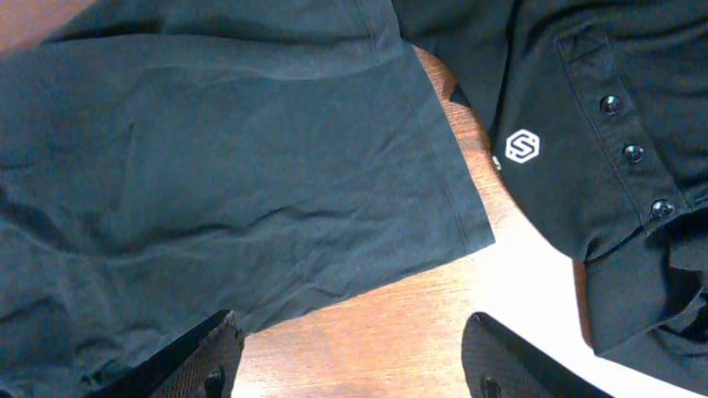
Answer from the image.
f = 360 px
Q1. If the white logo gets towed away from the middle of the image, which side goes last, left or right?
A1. Left

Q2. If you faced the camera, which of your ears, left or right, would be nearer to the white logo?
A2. Left

